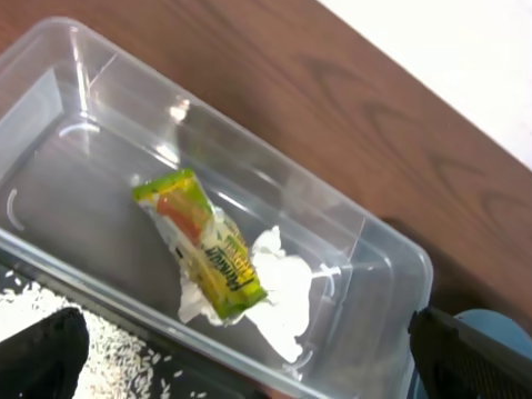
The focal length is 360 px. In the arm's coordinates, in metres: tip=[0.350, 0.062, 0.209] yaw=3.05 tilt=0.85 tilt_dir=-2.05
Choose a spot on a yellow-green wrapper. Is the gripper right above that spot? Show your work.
Yellow-green wrapper: at (203, 253)
Spot straight below the gripper: (162, 320)
Offset right in the image: about 0.039 m
Offset up in the image: about 0.049 m
Image right, in the arm's axes = (cos(yaw), sin(yaw)) = (cos(3.05), sin(3.05)) = (-0.996, 0.091)
Image up, in the arm's axes = (-sin(yaw), cos(yaw)) = (-0.091, -0.996)
Move = offset right * image right + offset up * image up = 0.039 * (-0.996, 0.091) + 0.049 * (-0.091, -0.996) = (-0.043, -0.045) m
Target = tip + move = (0.350, 0.062) + (-0.043, -0.045) = (0.307, 0.017) m
Length of the move = sqrt((-0.043)^2 + (-0.045)^2) = 0.062 m
Lined up (within 0.02 m)? 0.062 >= 0.02, so no
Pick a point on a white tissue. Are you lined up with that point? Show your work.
White tissue: at (279, 301)
Spot straight below the gripper: (162, 320)
Offset right in the image: about 0.107 m
Offset up in the image: about 0.014 m
Image right, in the arm's axes = (cos(yaw), sin(yaw)) = (cos(3.05), sin(3.05)) = (-0.996, 0.091)
Image up, in the arm's axes = (-sin(yaw), cos(yaw)) = (-0.091, -0.996)
Move = offset right * image right + offset up * image up = 0.107 * (-0.996, 0.091) + 0.014 * (-0.091, -0.996) = (-0.108, -0.004) m
Target = tip + move = (0.350, 0.062) + (-0.108, -0.004) = (0.242, 0.058) m
Length of the move = sqrt((-0.108)^2 + (-0.004)^2) = 0.108 m
Lined up (within 0.02 m)? 0.108 >= 0.02, so no
